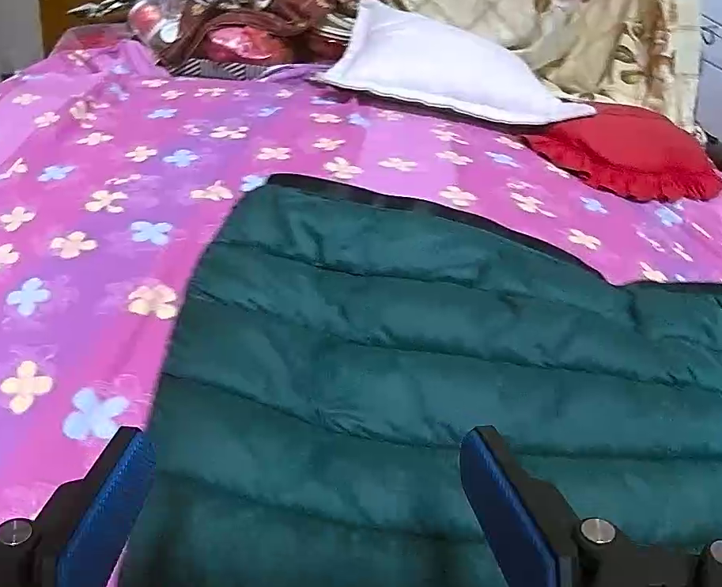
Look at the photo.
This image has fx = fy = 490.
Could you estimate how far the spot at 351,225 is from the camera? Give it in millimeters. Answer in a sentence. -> The distance from the camera to the spot at 351,225 is 246mm.
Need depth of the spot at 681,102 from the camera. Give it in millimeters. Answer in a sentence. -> Looking through the camera, the spot at 681,102 is about 829mm away.
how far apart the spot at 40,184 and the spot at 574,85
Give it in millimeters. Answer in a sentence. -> distance from the spot at 40,184 to the spot at 574,85 is roughly 1066mm
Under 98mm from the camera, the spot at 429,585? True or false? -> false
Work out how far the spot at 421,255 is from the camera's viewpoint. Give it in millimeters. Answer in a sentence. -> Relative to the camera, the spot at 421,255 sits at a depth of 237mm.
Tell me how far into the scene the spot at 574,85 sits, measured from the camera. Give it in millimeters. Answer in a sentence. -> The camera is separated from the spot at 574,85 by 978mm.
